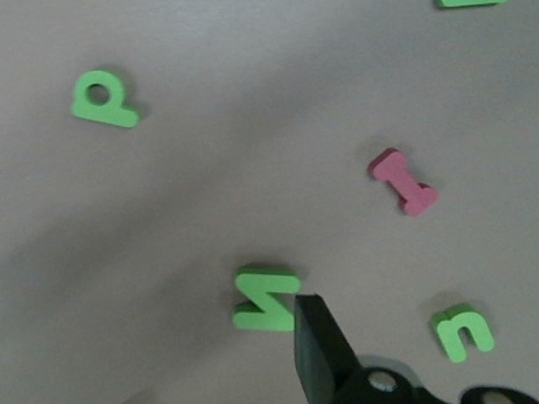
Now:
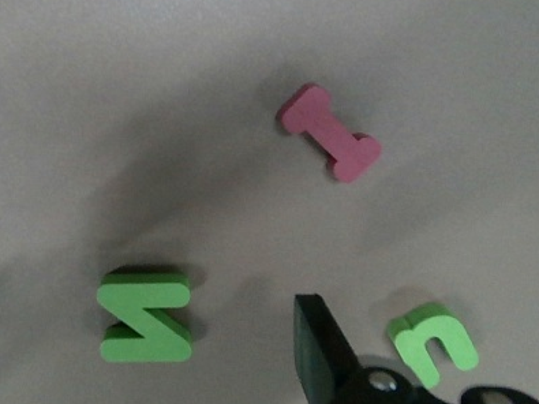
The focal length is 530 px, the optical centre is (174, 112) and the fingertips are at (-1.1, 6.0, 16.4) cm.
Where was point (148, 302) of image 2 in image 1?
[270, 288]
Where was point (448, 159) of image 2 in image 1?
[484, 205]
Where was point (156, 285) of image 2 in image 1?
[277, 277]
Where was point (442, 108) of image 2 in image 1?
[481, 171]
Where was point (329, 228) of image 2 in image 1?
[396, 246]
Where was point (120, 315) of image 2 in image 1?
[250, 296]
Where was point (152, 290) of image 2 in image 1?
[273, 279]
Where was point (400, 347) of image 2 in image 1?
[440, 332]
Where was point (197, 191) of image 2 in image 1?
[306, 215]
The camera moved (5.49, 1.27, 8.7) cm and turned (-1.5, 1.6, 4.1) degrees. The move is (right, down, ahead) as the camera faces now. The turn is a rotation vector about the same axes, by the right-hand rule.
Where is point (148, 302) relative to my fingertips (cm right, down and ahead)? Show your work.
Same point in image 1: (270, 288)
Lens distortion: small
Without the rotation = (270, 288) rotated by (1.5, -1.6, -4.1) degrees = (266, 265)
Disparity in x = 266 - 148 = 118 px
Pixels from centre = 266 - 174 = 92 px
Depth = (focal length * move right - pixels from centre * move ahead) / disparity = (530 * 5.49 - 92 * 8.7) / 118 = (2909.7 - 800.4) / 118 = 2109.3 / 118 = 17.9 cm
Right of the camera = (x - centre x) * depth / focal length = (148 - 174) * 17.9 / 530 = -0.9 cm
Down from the camera = (y - centre y) * depth / focal length = (302 - 112) * 17.9 / 530 = 6.4 cm
From the fingertips = (right, down, depth) - fingertips = (-0.9, 6.4, 17.9) - (-1.1, 6.0, 16.4) = (0.2, 0.4, 1.5) cm
Between the fingers? maybe
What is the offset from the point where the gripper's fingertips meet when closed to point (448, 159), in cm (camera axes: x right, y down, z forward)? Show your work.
Same point in image 1: (484, 205)
Lens distortion: small, but the point shifts too little to triangulate reliably
Depth ≈ 17.4 cm
Right of the camera = (x - centre x) * depth / focal length = (448 - 174) * 17.4 / 530 = 9.0 cm
Down from the camera = (y - centre y) * depth / focal length = (159 - 112) * 17.4 / 530 = 1.5 cm
From the fingertips = (right, down, depth) - fingertips = (9.0, 1.5, 17.4) - (-1.1, 6.0, 16.4) = (10.1, -4.5, 1.0) cm
Between the fingers? no
